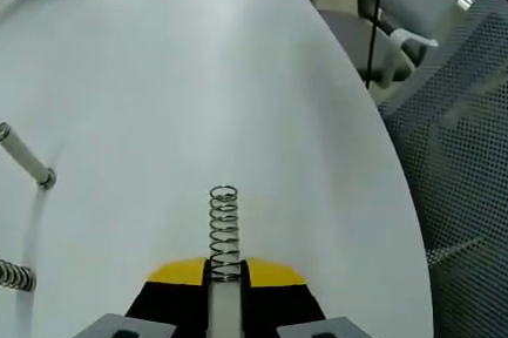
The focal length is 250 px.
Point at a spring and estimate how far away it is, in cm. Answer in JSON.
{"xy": [224, 208], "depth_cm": 14.0}
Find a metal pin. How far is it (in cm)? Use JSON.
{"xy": [43, 175], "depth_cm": 13.5}
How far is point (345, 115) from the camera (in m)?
0.188
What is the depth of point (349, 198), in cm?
14.5
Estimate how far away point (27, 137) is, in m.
0.163
